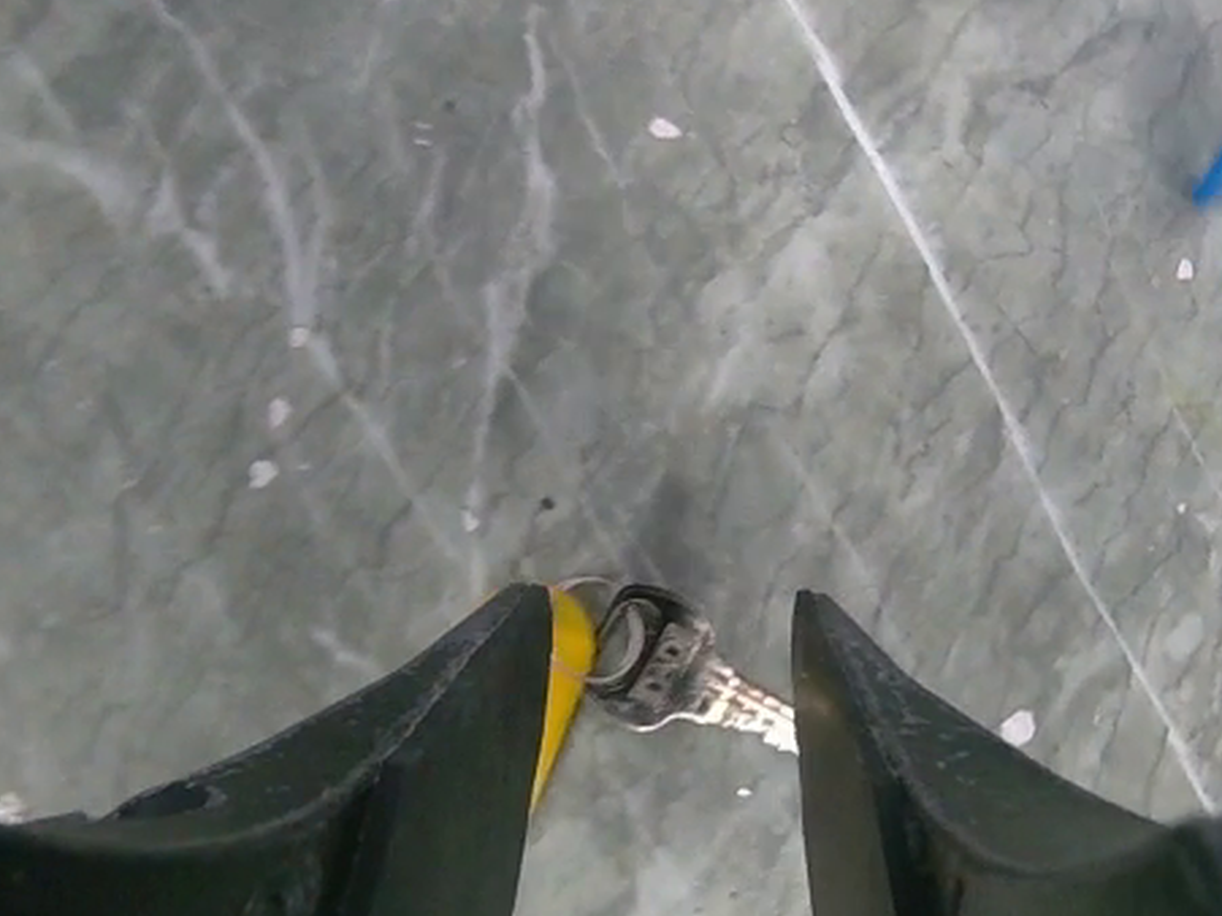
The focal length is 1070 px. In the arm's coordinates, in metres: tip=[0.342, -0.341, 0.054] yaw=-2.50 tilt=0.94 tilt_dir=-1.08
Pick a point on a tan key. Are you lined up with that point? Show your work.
Tan key: pixel (635, 654)
Going straight down, the gripper lands at: (677, 602)
Error right in the image ≈ -0.007 m
Error up in the image ≈ -0.010 m
Image right, in the arm's axes = (cos(yaw), sin(yaw)) = (cos(-2.50), sin(-2.50)) = (-0.801, -0.598)
Image up, in the arm's axes = (-sin(yaw), cos(yaw)) = (0.598, -0.801)
Move = error right · image right + error up · image up = -0.007 · (-0.801, -0.598) + (-0.010) · (0.598, -0.801) = (0.000, 0.012) m
Target = tip + move = (0.342, -0.341) + (0.000, 0.012) = (0.342, -0.329) m
Distance to move = √(0.000² + 0.012²) = 0.012 m
Lined up (within 0.02 m)? 0.012 < 0.02, so yes
